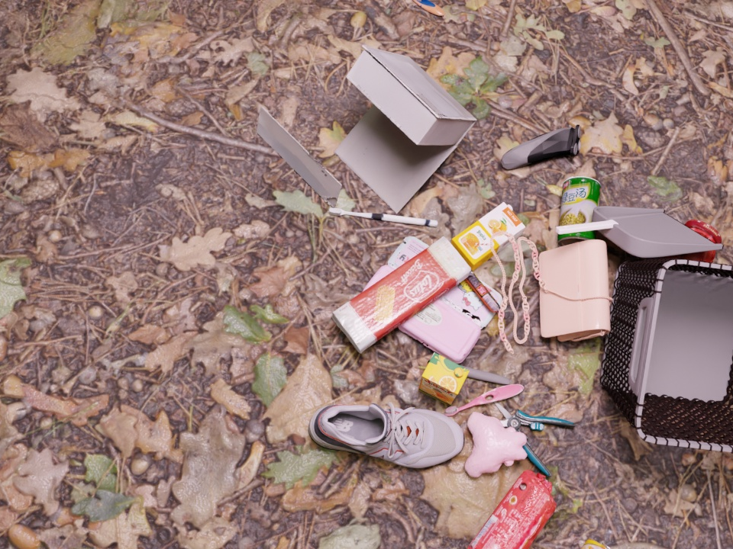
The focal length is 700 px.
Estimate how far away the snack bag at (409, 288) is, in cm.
110.8
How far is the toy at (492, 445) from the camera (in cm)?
107.7
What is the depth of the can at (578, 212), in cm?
122.0
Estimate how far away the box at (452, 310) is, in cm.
115.3
